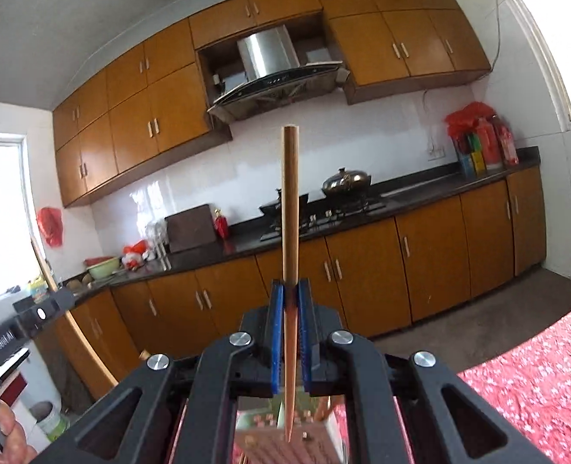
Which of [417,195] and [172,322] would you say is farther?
[172,322]

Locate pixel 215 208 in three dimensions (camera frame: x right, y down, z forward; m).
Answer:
(-0.532, -0.178, 1.978)

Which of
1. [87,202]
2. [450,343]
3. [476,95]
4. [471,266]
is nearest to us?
[450,343]

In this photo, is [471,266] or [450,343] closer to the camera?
[450,343]

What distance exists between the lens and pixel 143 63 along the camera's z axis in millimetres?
1468

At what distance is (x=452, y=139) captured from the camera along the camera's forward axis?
64.22 inches

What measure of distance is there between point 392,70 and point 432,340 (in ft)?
5.313

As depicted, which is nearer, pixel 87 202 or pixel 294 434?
pixel 294 434

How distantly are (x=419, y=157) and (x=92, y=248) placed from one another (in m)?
2.965

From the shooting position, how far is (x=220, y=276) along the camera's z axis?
1445mm

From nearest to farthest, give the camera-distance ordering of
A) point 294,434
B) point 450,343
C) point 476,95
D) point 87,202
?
point 294,434, point 450,343, point 476,95, point 87,202

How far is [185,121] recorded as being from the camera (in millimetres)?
1515

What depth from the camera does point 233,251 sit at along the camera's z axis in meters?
1.454

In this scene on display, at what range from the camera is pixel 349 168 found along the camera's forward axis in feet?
5.961

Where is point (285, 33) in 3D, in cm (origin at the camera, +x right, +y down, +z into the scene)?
(-1.0, -131.2, 140.7)

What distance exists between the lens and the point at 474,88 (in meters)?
1.528

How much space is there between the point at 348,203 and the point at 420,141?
0.815 m

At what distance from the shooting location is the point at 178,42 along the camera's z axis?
1415 mm

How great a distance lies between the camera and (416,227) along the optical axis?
1283 mm

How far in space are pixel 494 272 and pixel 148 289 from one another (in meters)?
2.198

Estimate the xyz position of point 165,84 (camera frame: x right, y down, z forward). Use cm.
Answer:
(-82.8, -99.4, 148.2)

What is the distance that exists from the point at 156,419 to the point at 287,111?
198.1cm

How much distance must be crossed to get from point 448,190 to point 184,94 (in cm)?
171.7
